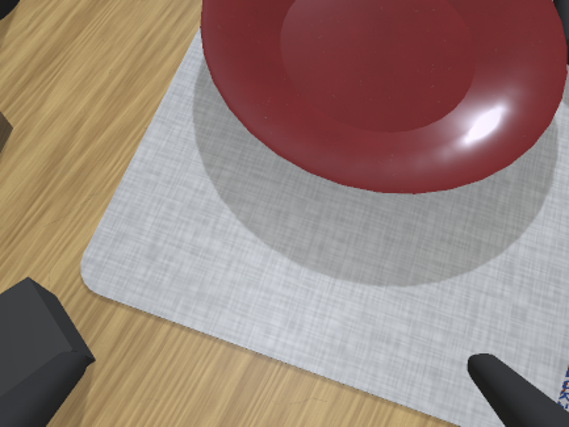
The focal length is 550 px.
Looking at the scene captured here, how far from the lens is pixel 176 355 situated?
21.4 cm

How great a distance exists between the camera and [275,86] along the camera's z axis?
0.819 ft

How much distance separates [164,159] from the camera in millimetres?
242

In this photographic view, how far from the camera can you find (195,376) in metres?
0.211

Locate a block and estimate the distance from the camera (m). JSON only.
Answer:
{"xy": [12, 338], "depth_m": 0.182}

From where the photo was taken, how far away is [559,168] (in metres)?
0.254

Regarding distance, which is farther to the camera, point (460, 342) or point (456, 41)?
point (456, 41)

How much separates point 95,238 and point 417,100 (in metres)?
0.157

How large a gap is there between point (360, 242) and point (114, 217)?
0.104 metres

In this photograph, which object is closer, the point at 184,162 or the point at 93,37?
the point at 184,162

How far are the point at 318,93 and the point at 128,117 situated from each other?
88mm

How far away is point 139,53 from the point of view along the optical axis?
263 millimetres

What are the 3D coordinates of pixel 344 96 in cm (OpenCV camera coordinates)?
(2.8, -5.5, 25.6)

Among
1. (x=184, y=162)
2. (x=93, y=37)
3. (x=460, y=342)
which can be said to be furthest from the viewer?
(x=93, y=37)

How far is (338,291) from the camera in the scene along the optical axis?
0.742 feet

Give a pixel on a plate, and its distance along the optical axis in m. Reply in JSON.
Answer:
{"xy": [386, 62], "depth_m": 0.264}

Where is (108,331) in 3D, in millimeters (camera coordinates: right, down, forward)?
(-69, 46, 215)

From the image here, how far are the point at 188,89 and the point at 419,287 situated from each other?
0.449 feet

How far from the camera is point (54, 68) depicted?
0.257m
